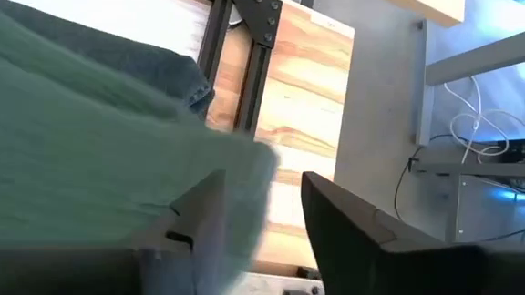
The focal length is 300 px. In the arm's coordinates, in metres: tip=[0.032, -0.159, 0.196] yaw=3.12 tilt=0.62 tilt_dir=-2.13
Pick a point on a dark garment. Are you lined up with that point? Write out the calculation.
Dark garment: pixel (167, 69)
Going straight down, the gripper lands at: (175, 182)
Offset right in the image ≈ -0.018 m
Offset up in the image ≈ 0.102 m
Image right, in the arm's axes = (cos(yaw), sin(yaw)) = (cos(3.12), sin(3.12)) = (-1.000, 0.022)
Image up, in the arm's axes = (-sin(yaw), cos(yaw)) = (-0.022, -1.000)
Move = offset right × image right + offset up × image up = -0.018 × (-1.000, 0.022) + 0.102 × (-0.022, -1.000) = (0.016, -0.102) m
New position = tip + move = (0.032, -0.159) + (0.016, -0.102) = (0.048, -0.261) m
Length of the move = √(0.016² + (-0.102)²) = 0.103 m
Lined up (within 0.02 m)? 0.103 ≥ 0.02, so no
